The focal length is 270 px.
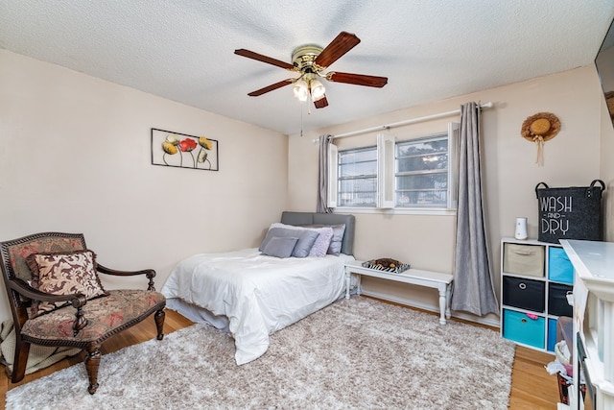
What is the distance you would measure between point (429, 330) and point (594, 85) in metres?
2.61

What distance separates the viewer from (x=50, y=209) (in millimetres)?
2445

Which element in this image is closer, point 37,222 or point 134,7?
point 134,7

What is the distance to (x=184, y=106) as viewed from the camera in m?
3.40

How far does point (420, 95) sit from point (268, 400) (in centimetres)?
318

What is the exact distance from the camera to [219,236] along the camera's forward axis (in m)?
3.77

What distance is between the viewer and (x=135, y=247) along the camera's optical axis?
298 centimetres

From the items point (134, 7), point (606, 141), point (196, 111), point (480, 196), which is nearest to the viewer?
point (134, 7)

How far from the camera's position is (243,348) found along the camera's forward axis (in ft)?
7.30

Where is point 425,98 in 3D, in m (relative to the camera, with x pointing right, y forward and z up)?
(1.36, 3.14, 1.22)

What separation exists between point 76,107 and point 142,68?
2.45 ft

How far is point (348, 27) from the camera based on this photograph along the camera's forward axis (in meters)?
1.91

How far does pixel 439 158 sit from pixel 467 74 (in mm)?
990

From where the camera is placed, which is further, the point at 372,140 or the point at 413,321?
the point at 372,140

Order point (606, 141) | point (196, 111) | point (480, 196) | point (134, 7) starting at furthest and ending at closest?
point (196, 111), point (480, 196), point (606, 141), point (134, 7)

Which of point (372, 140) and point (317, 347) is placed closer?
point (317, 347)

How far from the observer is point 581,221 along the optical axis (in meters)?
2.19

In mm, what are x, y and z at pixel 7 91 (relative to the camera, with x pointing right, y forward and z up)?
(-2449, 2244, 925)

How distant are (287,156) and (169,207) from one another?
2.17 m

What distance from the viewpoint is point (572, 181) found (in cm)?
246

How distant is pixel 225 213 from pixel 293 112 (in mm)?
1658

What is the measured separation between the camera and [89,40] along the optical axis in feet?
6.85

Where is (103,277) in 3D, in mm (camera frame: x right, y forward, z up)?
(-2041, 2750, -730)
